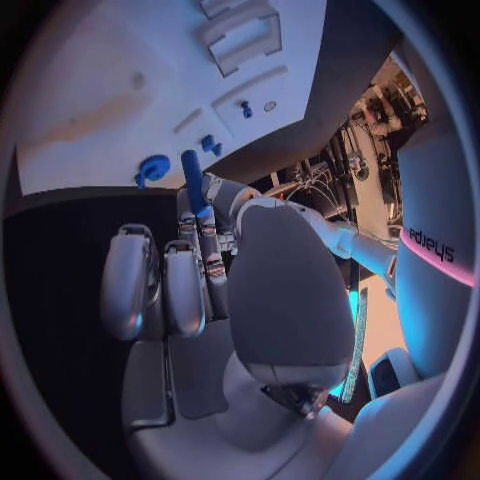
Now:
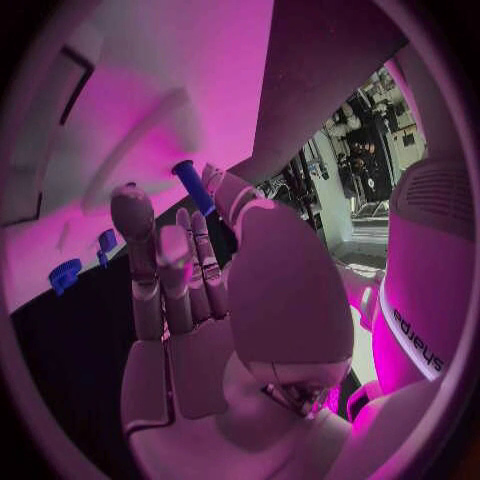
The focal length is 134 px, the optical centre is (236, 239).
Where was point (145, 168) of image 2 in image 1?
[257, 96]
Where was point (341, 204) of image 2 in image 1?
[379, 207]
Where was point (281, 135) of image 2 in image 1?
[323, 107]
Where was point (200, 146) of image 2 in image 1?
[281, 96]
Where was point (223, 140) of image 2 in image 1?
[291, 98]
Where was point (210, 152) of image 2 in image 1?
[283, 103]
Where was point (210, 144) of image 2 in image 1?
[285, 98]
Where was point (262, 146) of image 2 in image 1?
[310, 113]
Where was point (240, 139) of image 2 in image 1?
[299, 101]
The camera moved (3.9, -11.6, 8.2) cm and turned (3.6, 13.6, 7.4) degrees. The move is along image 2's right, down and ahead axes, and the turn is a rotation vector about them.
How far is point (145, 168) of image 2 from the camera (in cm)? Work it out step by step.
Same point in image 1: (257, 96)
Lens distortion: too large to triangulate
Depth: about 8.2 cm
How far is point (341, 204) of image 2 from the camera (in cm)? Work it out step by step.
Same point in image 1: (379, 207)
Lens distortion: too large to triangulate
Depth: about 226.8 cm
